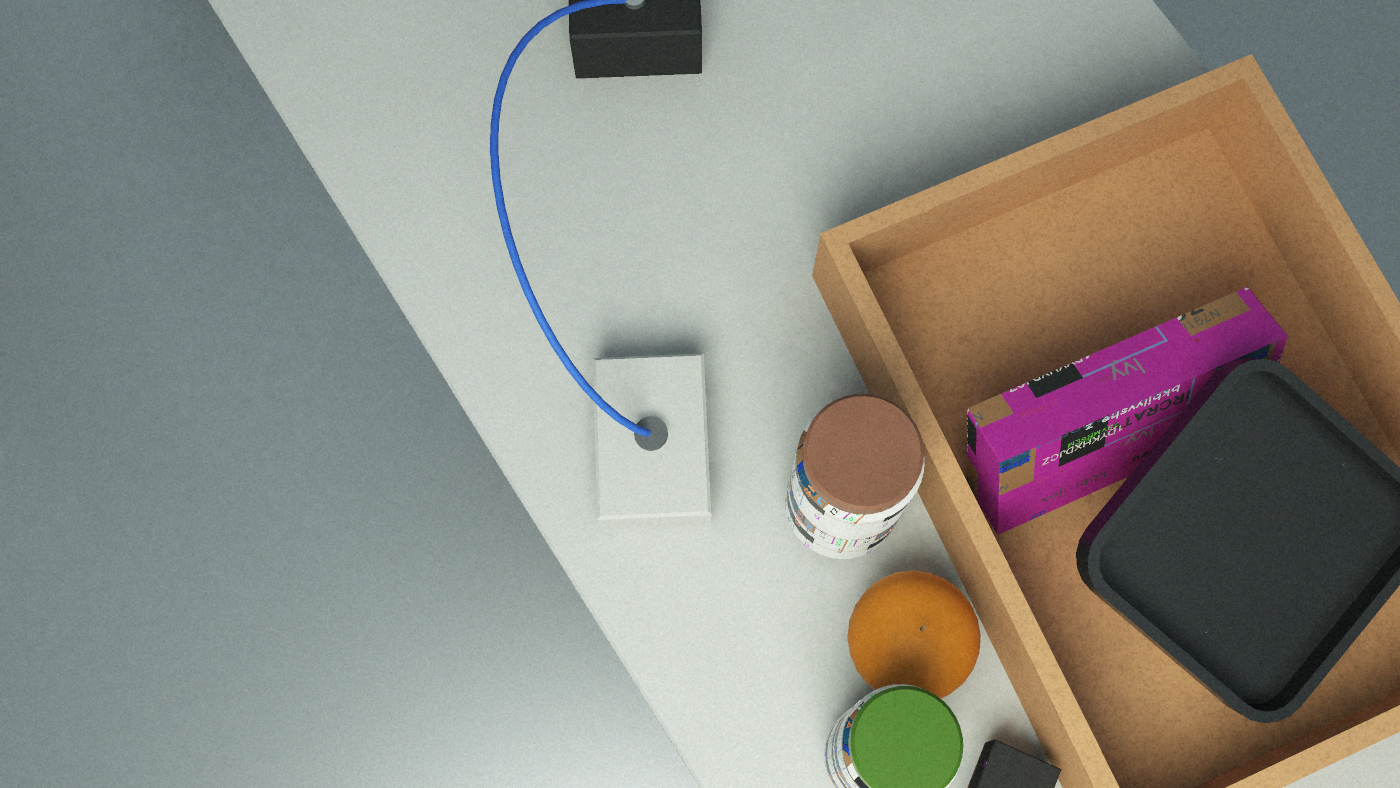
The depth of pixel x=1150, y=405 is 35.6 inches.
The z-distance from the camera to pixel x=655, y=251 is 40.4 inches.
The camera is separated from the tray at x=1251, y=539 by 35.1 inches.
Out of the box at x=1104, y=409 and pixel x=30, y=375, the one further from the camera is pixel x=30, y=375.
